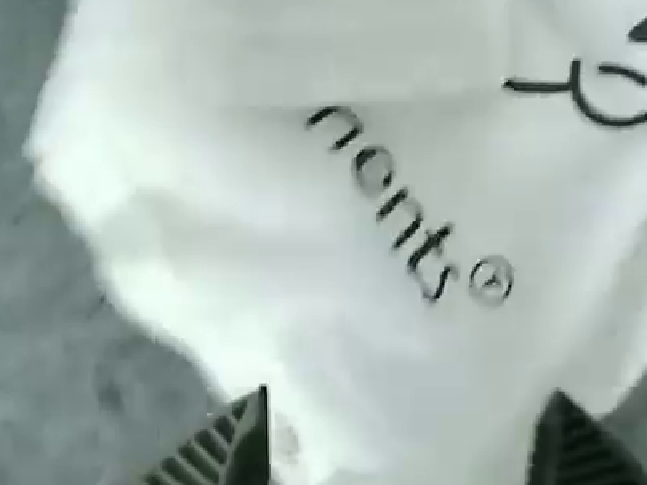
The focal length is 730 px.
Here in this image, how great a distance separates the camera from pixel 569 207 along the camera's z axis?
16.0 cm

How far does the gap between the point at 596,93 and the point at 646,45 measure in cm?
1.3

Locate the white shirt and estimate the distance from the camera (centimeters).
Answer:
(351, 141), 15.8 centimeters

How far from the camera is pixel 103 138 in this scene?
0.158 m

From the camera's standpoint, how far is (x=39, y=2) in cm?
16.0

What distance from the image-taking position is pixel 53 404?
198 millimetres

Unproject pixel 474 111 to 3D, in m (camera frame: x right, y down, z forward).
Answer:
(0.032, -0.028, 0.157)

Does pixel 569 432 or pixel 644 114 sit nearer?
pixel 569 432

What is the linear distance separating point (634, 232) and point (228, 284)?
0.091 m

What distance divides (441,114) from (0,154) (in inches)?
3.94

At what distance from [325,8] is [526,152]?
5.2cm

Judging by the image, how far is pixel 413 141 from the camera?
0.158m

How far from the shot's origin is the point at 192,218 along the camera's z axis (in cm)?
15.9

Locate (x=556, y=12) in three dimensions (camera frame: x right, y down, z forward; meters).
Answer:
(0.047, -0.047, 0.151)

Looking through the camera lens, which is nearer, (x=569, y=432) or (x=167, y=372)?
(x=569, y=432)

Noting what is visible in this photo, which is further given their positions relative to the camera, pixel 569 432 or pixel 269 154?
pixel 269 154

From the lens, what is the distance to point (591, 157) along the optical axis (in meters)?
0.158

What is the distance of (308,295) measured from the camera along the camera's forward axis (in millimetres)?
164
